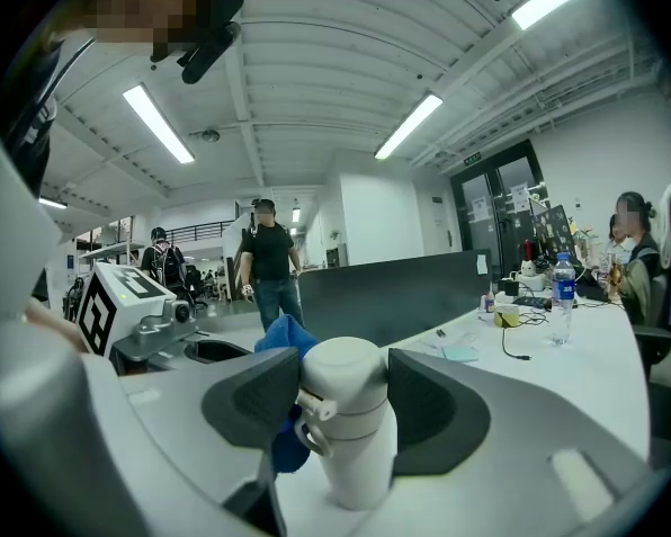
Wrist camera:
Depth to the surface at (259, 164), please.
2.45 m.
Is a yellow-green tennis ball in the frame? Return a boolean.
False
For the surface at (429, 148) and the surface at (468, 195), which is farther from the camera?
The surface at (468, 195).
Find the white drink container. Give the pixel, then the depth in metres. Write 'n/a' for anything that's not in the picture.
(345, 419), 0.10 m
